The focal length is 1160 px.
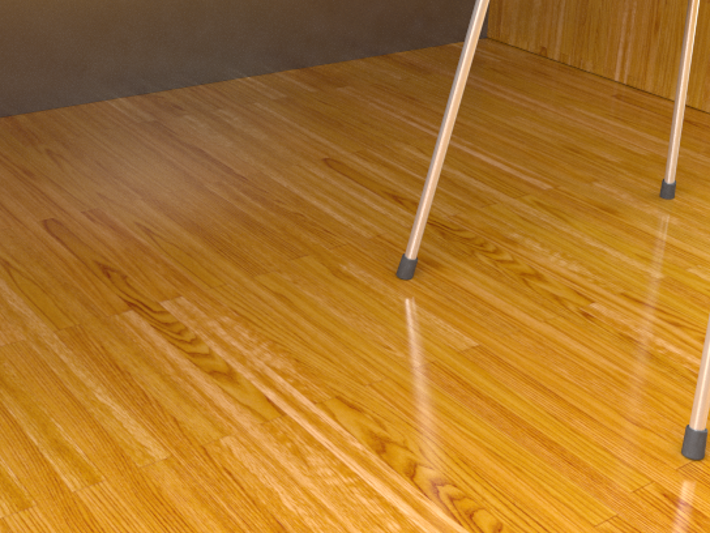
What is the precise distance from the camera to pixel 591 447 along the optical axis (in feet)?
3.03

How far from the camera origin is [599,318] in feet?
3.67

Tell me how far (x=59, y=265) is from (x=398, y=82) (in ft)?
2.51

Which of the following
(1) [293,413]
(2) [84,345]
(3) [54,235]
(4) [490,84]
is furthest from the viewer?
(4) [490,84]

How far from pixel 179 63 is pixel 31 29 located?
24 centimetres

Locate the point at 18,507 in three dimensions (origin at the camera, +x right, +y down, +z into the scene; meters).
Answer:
(-0.24, 0.17, 0.83)

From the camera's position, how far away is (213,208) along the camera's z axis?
1.31m

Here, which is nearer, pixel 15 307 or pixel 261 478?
pixel 261 478

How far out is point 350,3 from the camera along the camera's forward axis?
1.83 m

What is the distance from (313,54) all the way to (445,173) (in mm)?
481

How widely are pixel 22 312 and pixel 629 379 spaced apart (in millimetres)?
552

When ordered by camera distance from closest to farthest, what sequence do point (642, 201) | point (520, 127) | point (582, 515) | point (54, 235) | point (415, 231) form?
point (582, 515) < point (415, 231) < point (54, 235) < point (642, 201) < point (520, 127)

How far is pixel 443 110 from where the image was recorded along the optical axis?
1.66m

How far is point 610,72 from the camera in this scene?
6.02 feet

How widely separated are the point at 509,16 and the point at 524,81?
226 millimetres

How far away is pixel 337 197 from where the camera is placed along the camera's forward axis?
1.35 meters

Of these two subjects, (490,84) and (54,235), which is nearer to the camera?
(54,235)

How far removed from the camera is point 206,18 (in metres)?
1.69

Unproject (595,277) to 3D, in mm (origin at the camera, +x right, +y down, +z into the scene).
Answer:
(247, 11, 1196)

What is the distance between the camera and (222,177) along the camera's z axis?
140 cm

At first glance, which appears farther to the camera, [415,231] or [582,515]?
[415,231]

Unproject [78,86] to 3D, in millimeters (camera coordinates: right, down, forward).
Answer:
(-387, -252, 1607)

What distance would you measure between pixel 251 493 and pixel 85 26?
0.92 m
